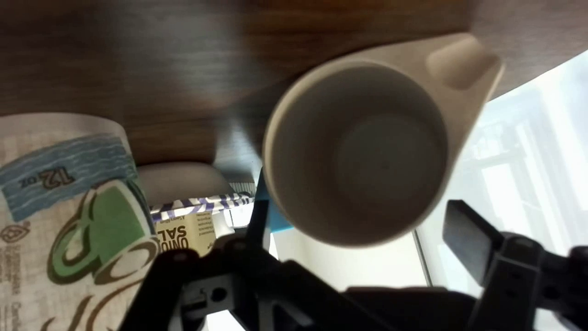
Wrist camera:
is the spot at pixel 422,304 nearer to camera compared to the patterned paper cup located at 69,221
Yes
